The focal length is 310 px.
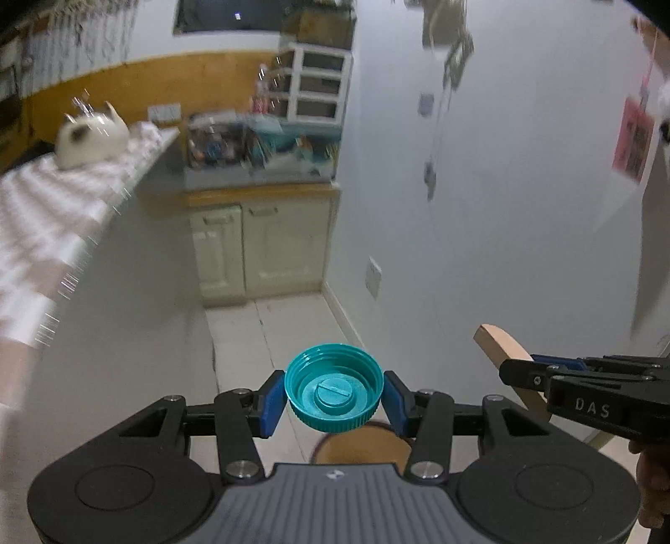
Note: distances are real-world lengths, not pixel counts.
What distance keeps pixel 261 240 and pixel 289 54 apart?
2.355ft

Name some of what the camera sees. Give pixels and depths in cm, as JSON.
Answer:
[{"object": "pale floor", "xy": [272, 331], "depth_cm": 122.2}]

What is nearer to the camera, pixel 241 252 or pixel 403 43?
pixel 403 43

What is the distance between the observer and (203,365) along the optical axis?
2.589 feet

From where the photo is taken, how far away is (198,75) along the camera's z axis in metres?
1.09

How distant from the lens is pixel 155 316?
0.40 meters

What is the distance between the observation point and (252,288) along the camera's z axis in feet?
4.23

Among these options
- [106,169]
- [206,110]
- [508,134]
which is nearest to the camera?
[106,169]

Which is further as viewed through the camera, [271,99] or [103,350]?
[271,99]

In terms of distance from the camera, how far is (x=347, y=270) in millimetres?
1176

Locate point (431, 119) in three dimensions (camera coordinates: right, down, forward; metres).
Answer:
(0.222, -0.429, 0.604)

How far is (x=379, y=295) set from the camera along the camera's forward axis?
972mm

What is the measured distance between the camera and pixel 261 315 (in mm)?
1286

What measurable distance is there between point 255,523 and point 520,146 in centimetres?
58.4

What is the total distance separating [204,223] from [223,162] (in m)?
0.31

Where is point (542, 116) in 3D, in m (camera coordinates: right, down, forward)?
(0.334, -0.305, 0.351)

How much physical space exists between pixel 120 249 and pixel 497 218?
58.4 centimetres

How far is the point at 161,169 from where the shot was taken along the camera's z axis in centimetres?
50.5
